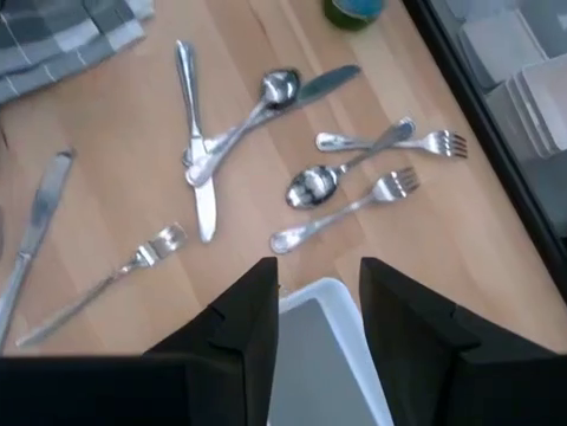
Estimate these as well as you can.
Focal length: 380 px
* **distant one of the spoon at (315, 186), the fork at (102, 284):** the spoon
